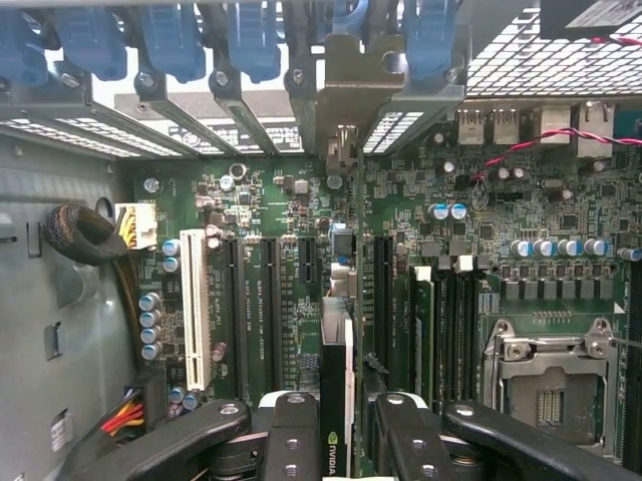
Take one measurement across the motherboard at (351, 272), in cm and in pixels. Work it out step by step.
Actual size ≈ 27.0 cm
Edge pixels: (147, 251), (628, 301)
Size in the image = √((628 - 147)² + (301 - 251)²) = 484 px
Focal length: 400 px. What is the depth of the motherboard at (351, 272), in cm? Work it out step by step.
Distance from the camera = focal length · actual size / size in the image = 400 · 27.0 / 484 = 22.3 cm
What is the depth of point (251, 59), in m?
0.095
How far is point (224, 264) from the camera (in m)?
0.215
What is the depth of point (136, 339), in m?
0.217
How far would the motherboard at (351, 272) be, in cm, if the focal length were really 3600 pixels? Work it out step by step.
Distance from the camera = focal length · actual size / size in the image = 3600 · 27.0 / 484 = 200.8 cm
